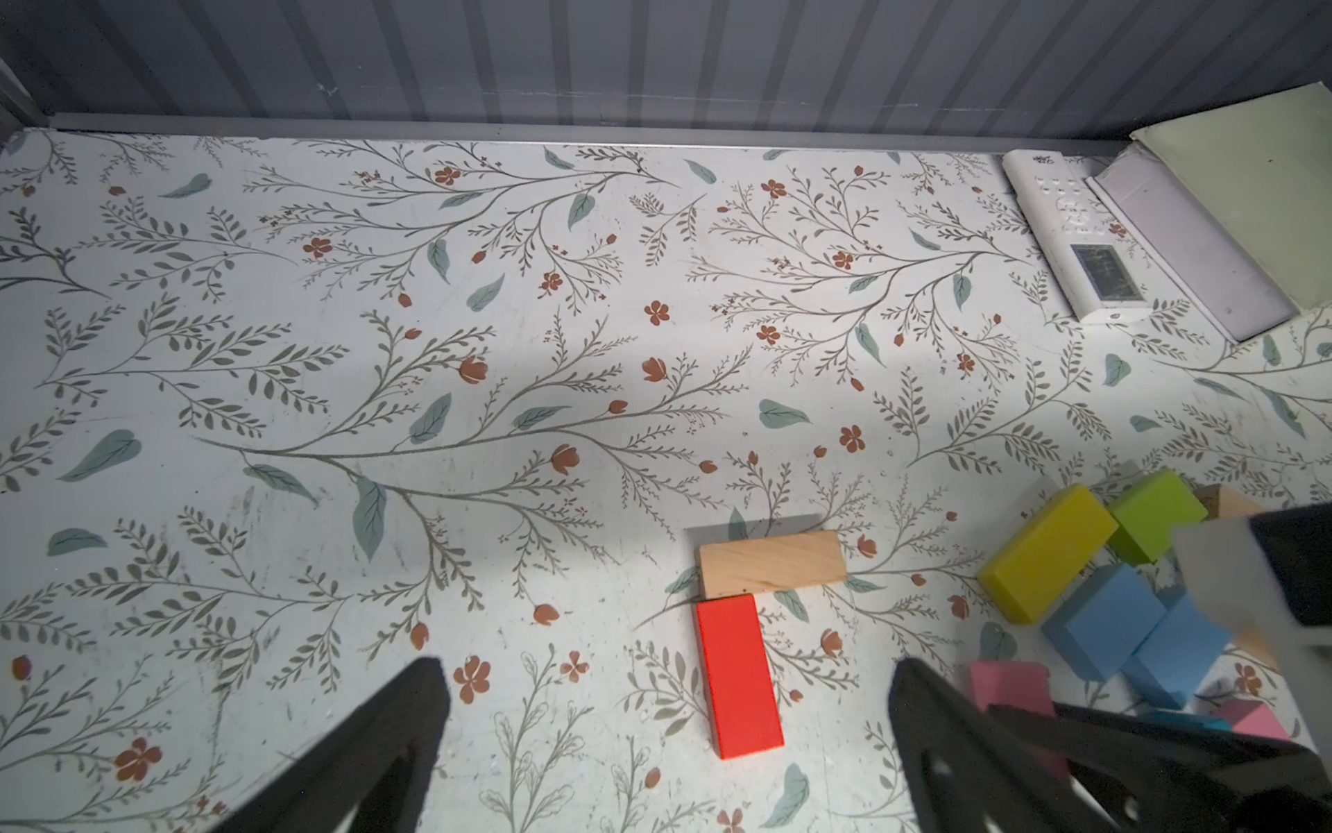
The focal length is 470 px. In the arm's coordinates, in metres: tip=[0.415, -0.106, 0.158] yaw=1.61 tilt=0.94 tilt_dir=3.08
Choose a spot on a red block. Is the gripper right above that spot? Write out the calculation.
Red block: at (746, 724)
Going straight down, the gripper lands at: (624, 671)
Gap right in the picture ≈ 0.052 m
Gap up in the picture ≈ -0.019 m
Picture right, in the arm's axes = (cos(yaw), sin(yaw)) = (cos(1.61), sin(1.61)) = (-0.039, 0.999)
Picture up, in the arm's axes = (-sin(yaw), cos(yaw)) = (-0.999, -0.039)
Move = gap right * picture right + gap up * picture up = 0.052 * (-0.039, 0.999) + (-0.019) * (-0.999, -0.039) = (0.017, 0.053) m
Goal = tip + move = (0.415, -0.106) + (0.017, 0.053) = (0.432, -0.053) m
Distance to move = sqrt(0.017^2 + 0.053^2) = 0.056 m
Lined up (within 0.02 m)? 0.056 >= 0.02, so no
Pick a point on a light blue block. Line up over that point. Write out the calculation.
Light blue block: at (1112, 611)
Going straight down, the gripper lands at: (624, 671)
Gap right in the picture ≈ 0.258 m
Gap up in the picture ≈ 0.024 m
Picture right, in the arm's axes = (cos(yaw), sin(yaw)) = (cos(1.61), sin(1.61)) = (-0.039, 0.999)
Picture up, in the arm's axes = (-sin(yaw), cos(yaw)) = (-0.999, -0.039)
Move = gap right * picture right + gap up * picture up = 0.258 * (-0.039, 0.999) + 0.024 * (-0.999, -0.039) = (-0.034, 0.257) m
Goal = tip + move = (0.415, -0.106) + (-0.034, 0.257) = (0.381, 0.151) m
Distance to move = sqrt((-0.034)^2 + 0.257^2) = 0.259 m
Already lined up (within 0.02 m)? 0.259 >= 0.02, so no
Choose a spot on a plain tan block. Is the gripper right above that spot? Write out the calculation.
Plain tan block: at (788, 562)
Going straight down, the gripper lands at: (624, 671)
Gap right in the picture ≈ 0.080 m
Gap up in the picture ≈ 0.046 m
Picture right, in the arm's axes = (cos(yaw), sin(yaw)) = (cos(1.61), sin(1.61)) = (-0.039, 0.999)
Picture up, in the arm's axes = (-sin(yaw), cos(yaw)) = (-0.999, -0.039)
Move = gap right * picture right + gap up * picture up = 0.080 * (-0.039, 0.999) + 0.046 * (-0.999, -0.039) = (-0.049, 0.078) m
Goal = tip + move = (0.415, -0.106) + (-0.049, 0.078) = (0.366, -0.028) m
Distance to move = sqrt((-0.049)^2 + 0.078^2) = 0.092 m
Lined up (within 0.02 m)? 0.092 >= 0.02, so no
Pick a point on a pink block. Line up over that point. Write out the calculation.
Pink block: at (1006, 684)
Going straight down, the gripper lands at: (624, 671)
Gap right in the picture ≈ 0.173 m
Gap up in the picture ≈ -0.006 m
Picture right, in the arm's axes = (cos(yaw), sin(yaw)) = (cos(1.61), sin(1.61)) = (-0.039, 0.999)
Picture up, in the arm's axes = (-sin(yaw), cos(yaw)) = (-0.999, -0.039)
Move = gap right * picture right + gap up * picture up = 0.173 * (-0.039, 0.999) + (-0.006) * (-0.999, -0.039) = (-0.001, 0.173) m
Goal = tip + move = (0.415, -0.106) + (-0.001, 0.173) = (0.414, 0.067) m
Distance to move = sqrt((-0.001)^2 + 0.173^2) = 0.173 m
Already lined up (within 0.02 m)? 0.173 >= 0.02, so no
